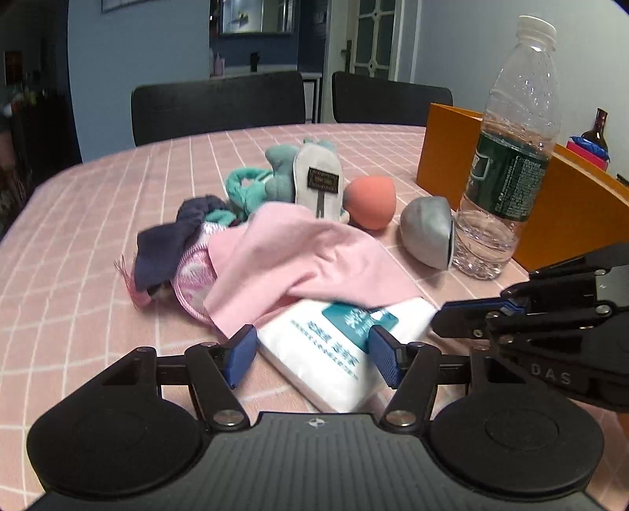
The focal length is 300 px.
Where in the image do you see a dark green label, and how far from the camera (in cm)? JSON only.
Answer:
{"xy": [507, 173], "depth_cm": 16.8}

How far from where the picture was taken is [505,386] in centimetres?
6.2

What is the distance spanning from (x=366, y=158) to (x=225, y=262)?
34.1 centimetres

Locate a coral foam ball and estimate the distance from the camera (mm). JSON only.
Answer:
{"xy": [369, 202], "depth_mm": 245}

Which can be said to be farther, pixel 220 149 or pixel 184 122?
pixel 184 122

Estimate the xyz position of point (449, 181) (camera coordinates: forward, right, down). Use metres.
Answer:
(0.314, 0.158, -0.095)

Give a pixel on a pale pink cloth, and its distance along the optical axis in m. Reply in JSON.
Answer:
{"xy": [298, 259], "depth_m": 0.186}

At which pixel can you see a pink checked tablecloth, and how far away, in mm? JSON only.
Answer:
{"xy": [79, 219], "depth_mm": 272}

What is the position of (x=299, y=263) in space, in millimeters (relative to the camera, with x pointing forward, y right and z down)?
(186, -11, 1)

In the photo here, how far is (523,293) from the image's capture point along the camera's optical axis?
0.447ft

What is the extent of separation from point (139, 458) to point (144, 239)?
163 millimetres

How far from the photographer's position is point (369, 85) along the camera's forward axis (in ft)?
2.308

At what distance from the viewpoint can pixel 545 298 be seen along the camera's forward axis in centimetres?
12.6

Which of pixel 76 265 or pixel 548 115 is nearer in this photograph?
pixel 548 115

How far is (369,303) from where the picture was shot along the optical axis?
172mm

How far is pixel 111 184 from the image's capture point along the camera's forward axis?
0.350 m

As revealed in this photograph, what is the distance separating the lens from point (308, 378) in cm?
14.1

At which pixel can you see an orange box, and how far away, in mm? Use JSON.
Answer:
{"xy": [444, 149], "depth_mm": 308}

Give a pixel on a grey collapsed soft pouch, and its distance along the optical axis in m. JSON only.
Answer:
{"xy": [426, 232], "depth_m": 0.213}

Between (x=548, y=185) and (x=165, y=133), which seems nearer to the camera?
(x=548, y=185)

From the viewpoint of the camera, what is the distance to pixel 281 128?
56.7cm

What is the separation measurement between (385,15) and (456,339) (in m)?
1.737

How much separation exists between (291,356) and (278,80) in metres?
0.649
